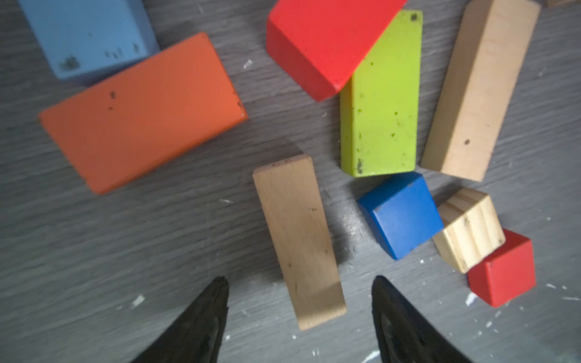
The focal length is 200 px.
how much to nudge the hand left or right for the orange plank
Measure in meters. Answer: left by 0.055
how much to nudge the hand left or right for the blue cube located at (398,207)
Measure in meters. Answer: right by 0.047
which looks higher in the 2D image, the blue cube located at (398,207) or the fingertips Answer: the blue cube located at (398,207)
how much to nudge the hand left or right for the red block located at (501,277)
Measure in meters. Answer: right by 0.113
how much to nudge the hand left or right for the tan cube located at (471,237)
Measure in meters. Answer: right by 0.090
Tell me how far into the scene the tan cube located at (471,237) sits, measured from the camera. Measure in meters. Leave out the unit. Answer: 0.104
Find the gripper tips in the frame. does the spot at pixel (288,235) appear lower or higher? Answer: higher
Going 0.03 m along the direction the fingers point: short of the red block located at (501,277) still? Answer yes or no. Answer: no
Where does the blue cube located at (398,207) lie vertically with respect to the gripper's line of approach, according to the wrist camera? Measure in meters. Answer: up by 0.033
